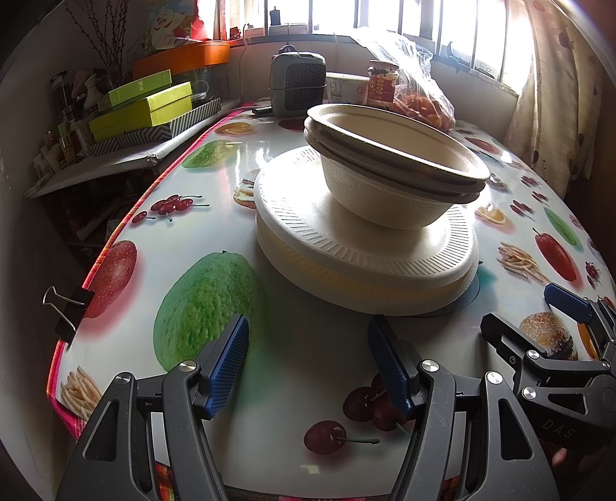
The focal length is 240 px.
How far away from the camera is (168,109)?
0.364 metres

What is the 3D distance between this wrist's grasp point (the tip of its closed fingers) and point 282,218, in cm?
5.9

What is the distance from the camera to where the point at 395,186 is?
0.102 meters

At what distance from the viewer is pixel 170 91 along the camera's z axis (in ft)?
1.133

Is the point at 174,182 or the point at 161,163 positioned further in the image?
the point at 161,163

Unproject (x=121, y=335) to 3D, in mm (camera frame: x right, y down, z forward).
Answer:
(-119, 49, 112)

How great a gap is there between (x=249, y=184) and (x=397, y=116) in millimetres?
155

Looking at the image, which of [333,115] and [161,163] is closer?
[333,115]

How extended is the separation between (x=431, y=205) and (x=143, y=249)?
208 mm

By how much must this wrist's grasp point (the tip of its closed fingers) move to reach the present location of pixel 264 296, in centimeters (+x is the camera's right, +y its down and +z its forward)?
(-2.5, -1.3, 0.7)

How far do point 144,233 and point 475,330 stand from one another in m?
0.267

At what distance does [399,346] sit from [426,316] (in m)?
0.051

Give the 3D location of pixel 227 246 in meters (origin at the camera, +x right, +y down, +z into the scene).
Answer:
(-0.057, -0.009, 0.165)

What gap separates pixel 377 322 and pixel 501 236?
187 millimetres

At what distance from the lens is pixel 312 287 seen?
0.123m

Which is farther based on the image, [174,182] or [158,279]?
[174,182]

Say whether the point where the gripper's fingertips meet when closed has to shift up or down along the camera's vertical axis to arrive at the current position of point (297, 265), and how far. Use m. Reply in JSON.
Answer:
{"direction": "up", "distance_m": 0.031}

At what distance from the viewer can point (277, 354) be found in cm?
11.3

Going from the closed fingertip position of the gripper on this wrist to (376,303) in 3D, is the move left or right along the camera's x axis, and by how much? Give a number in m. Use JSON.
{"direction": "right", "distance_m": 0.036}

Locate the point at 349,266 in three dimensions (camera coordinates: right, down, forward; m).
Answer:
(0.021, 0.004, 0.113)

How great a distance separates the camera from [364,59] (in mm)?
519

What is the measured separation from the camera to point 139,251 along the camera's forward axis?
160mm

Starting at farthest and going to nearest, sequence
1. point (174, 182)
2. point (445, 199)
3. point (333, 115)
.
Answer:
point (174, 182) > point (333, 115) > point (445, 199)

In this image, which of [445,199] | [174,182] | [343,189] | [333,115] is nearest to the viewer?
[445,199]

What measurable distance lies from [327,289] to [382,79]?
0.473 meters

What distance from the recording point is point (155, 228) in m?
0.178

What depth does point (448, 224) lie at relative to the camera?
0.162 m
